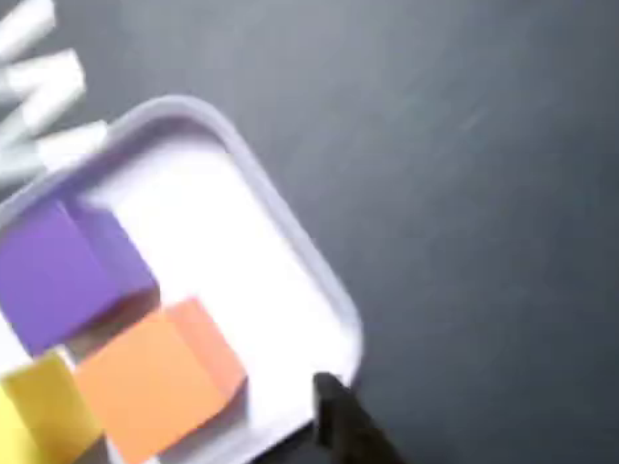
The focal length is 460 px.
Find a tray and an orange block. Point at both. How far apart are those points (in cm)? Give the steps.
Tray: pixel (200, 209), depth: about 14.4 cm
Orange block: pixel (165, 374), depth: about 11.4 cm
Offset in the image plane: about 4.1 cm
Depth offset = 14.4 - 11.4 = 3.0 cm
Distance = sqrt(offset in the image plane^2 + depth offset^2) = sqrt(4.1^2 + 3.0^2) = 5.1 cm
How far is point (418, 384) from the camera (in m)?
0.14
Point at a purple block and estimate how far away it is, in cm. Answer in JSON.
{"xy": [68, 262], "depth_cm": 11.9}
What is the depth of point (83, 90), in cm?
14.6
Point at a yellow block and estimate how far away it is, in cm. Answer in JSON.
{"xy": [33, 421], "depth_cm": 12.0}
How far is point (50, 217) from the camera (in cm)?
11.9
